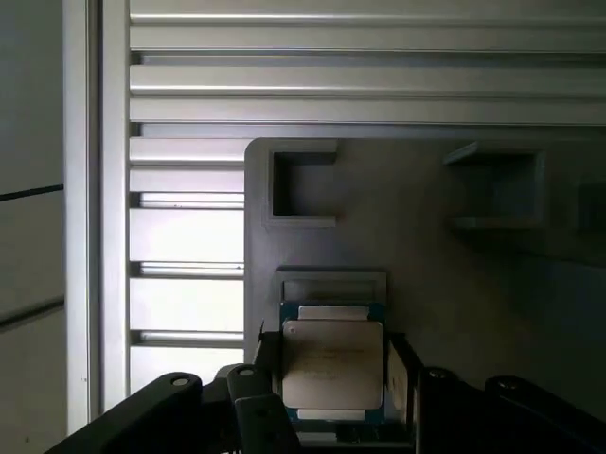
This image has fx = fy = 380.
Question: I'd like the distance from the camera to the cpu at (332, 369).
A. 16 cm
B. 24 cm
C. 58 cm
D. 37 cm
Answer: A. 16 cm

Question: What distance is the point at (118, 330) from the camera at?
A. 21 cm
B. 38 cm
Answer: A. 21 cm

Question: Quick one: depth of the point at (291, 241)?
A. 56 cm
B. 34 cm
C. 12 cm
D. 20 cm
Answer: D. 20 cm

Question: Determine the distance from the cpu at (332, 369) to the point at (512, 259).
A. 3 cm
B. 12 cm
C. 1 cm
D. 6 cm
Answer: B. 12 cm

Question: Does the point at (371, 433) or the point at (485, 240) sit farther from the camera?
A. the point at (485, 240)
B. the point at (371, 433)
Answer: A. the point at (485, 240)

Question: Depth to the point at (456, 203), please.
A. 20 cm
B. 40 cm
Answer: A. 20 cm

